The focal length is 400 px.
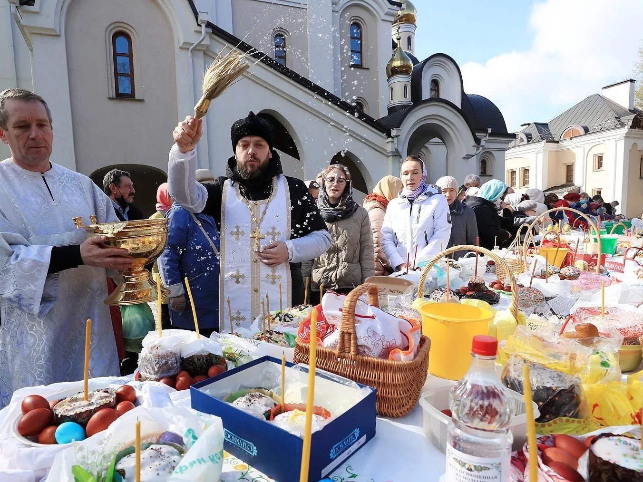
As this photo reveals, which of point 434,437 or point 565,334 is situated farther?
point 565,334

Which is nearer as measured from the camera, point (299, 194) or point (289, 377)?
point (289, 377)

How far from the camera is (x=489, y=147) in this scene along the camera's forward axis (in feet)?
69.6

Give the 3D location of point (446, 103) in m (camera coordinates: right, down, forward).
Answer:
(4.14, -4.56, 13.42)

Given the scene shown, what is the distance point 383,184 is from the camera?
4.76 meters

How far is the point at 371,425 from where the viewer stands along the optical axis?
1.18 m

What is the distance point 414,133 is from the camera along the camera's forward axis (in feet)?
48.3

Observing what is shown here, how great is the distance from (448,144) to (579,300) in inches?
496

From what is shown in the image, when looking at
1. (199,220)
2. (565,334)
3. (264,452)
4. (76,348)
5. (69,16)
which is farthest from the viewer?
(69,16)

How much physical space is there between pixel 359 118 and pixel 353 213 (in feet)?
26.5

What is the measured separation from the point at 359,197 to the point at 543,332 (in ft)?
38.7

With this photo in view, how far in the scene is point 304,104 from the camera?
34.2ft

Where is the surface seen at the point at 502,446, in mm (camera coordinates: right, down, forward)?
(365, 414, 820)

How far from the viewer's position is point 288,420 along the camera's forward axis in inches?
41.3

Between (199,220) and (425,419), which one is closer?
(425,419)

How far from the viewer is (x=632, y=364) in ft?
5.25

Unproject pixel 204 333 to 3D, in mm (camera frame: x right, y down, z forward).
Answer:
(-806, 639, 2743)

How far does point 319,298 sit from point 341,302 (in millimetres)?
2300

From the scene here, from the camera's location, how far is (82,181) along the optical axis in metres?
2.15

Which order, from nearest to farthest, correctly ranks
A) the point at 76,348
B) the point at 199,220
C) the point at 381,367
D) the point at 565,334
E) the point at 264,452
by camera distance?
1. the point at 264,452
2. the point at 381,367
3. the point at 565,334
4. the point at 76,348
5. the point at 199,220

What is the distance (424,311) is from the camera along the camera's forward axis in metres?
1.58

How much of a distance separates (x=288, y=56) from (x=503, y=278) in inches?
550

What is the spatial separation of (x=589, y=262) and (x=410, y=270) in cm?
147
